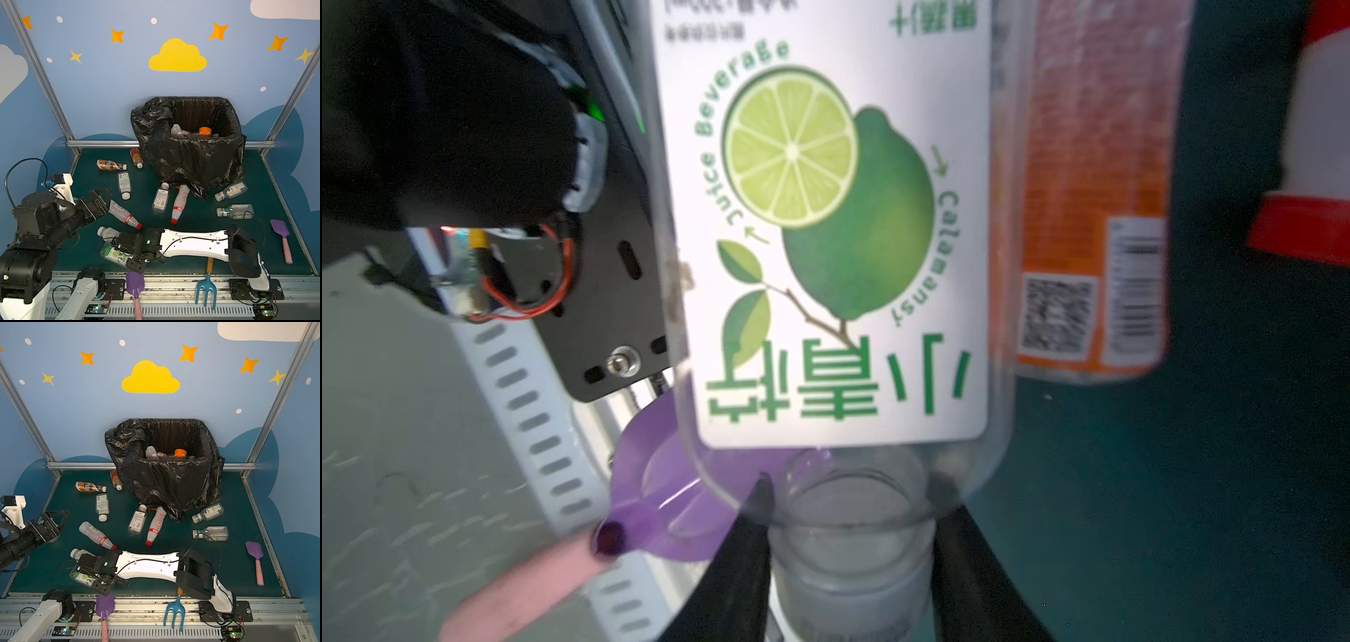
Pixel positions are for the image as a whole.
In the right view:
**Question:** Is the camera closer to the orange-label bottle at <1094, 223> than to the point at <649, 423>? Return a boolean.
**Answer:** true

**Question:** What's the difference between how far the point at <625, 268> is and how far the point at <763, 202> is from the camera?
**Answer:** The point at <625, 268> is farther by 0.082 m.

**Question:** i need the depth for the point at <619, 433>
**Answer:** It's about 0.158 m away.

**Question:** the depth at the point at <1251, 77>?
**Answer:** Its depth is about 0.123 m.

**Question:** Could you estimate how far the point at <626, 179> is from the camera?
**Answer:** The point at <626, 179> sits about 0.139 m away.

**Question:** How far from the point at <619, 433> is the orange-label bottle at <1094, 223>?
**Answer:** My estimate is 0.186 m.

